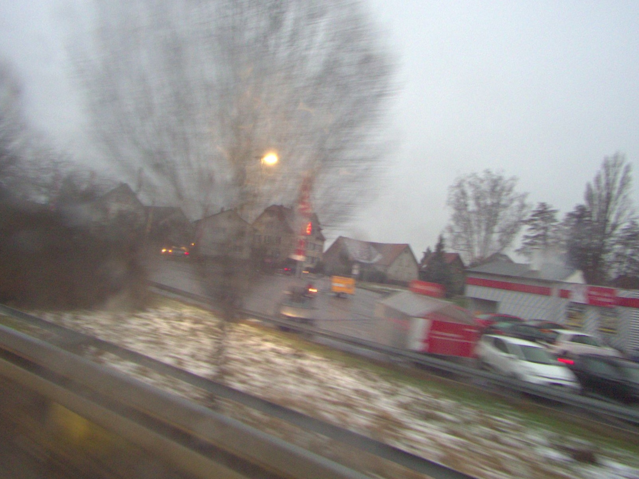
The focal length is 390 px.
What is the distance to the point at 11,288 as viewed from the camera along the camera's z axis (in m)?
15.1

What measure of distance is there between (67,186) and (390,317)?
15.7 meters

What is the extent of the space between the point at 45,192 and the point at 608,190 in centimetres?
9141

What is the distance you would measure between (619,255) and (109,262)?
85114mm

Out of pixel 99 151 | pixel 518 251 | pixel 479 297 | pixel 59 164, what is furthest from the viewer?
pixel 518 251

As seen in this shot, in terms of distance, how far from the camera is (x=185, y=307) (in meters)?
20.2

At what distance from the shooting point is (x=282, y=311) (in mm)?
18459

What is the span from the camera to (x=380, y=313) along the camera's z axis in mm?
18622

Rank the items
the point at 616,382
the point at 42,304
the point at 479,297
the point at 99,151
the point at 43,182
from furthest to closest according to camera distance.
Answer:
the point at 479,297
the point at 43,182
the point at 42,304
the point at 616,382
the point at 99,151

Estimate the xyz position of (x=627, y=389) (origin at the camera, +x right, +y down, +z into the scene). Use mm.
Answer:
(9205, 4339, 11985)

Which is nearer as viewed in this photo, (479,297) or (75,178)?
(75,178)

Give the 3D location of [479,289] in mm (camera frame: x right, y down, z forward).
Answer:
(15528, 4745, 38695)

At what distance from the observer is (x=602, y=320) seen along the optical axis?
3242 centimetres

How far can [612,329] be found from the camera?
3197 cm

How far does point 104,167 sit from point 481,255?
7219 centimetres

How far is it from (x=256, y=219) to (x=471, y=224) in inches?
2821

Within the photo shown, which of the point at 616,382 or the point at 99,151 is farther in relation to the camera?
the point at 616,382

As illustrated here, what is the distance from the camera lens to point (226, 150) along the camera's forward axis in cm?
508

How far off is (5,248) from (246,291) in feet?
57.2

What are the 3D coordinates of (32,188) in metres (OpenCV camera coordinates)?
(-13.59, -2.31, 18.25)

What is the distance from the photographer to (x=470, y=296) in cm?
3922

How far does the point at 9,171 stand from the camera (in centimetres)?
1256

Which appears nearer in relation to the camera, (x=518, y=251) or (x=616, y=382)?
(x=616, y=382)
